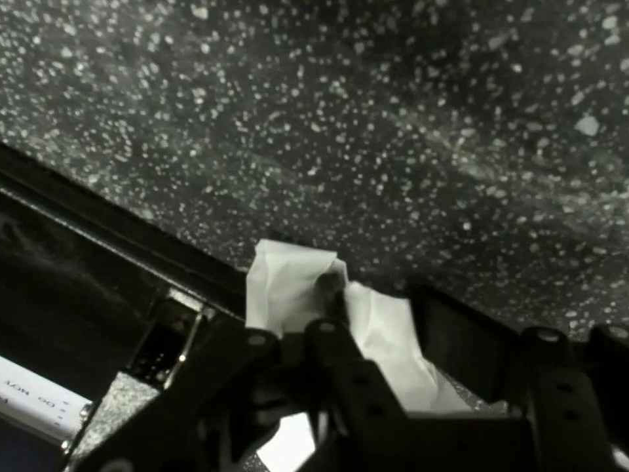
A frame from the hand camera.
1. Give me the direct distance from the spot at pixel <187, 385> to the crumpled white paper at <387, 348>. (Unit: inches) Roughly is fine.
about 3 inches
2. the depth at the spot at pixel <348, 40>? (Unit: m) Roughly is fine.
about 0.11 metres
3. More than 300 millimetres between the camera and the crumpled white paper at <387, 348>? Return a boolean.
false
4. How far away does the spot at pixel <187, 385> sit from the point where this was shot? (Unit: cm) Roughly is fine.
about 10 centimetres
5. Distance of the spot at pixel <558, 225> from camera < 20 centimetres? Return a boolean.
true
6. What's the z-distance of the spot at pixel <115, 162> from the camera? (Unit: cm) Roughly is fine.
about 16 centimetres
